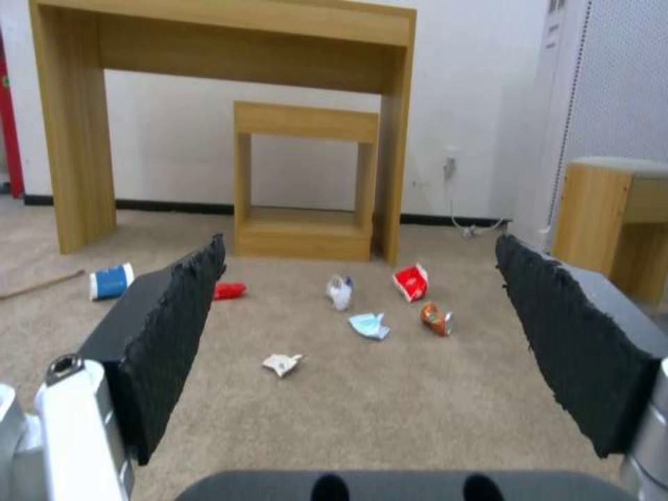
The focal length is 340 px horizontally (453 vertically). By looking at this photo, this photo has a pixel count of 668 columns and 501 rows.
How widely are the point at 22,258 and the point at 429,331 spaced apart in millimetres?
1460

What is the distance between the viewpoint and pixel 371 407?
0.720m

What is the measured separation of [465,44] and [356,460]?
1.893 meters

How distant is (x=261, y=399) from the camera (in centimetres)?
71.5

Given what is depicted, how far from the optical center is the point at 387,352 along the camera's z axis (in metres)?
0.897

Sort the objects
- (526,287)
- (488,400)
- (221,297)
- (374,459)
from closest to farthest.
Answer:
(526,287) → (374,459) → (488,400) → (221,297)

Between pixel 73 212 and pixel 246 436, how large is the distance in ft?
3.812

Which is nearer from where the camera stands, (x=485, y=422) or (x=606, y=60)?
(x=485, y=422)

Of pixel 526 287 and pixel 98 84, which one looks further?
pixel 98 84

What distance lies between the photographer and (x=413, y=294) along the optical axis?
1.153 meters

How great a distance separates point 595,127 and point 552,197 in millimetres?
279

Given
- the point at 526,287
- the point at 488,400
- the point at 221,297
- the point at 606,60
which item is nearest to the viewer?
the point at 526,287

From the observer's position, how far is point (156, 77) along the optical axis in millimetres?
1759

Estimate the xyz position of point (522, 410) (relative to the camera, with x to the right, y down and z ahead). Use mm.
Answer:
(425, 271, 745)

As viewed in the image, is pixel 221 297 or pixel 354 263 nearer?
pixel 221 297

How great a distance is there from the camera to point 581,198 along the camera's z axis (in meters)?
1.245

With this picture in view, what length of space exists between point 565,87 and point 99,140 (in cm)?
208.8

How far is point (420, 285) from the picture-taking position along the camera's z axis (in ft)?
3.867

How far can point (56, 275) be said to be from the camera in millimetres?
1129

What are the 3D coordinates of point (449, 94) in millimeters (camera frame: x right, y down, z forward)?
(677, -691, 1950)

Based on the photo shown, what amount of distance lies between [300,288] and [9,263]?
1036 millimetres

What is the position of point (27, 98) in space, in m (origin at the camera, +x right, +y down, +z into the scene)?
(-1.561, -0.580, 1.678)

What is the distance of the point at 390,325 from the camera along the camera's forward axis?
3.332 feet
